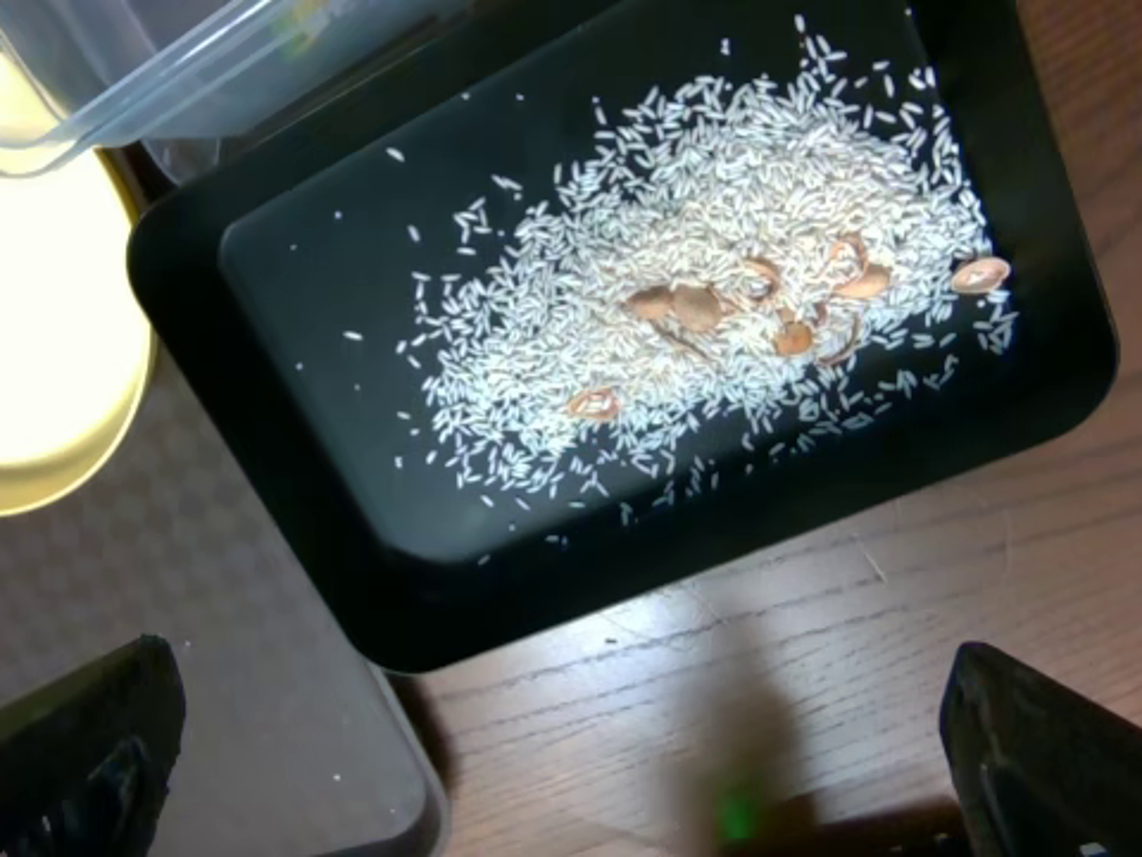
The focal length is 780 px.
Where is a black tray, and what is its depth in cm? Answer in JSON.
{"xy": [265, 274], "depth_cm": 28.4}
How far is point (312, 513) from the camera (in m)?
0.292
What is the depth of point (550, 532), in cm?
30.5
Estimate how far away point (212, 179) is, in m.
0.248
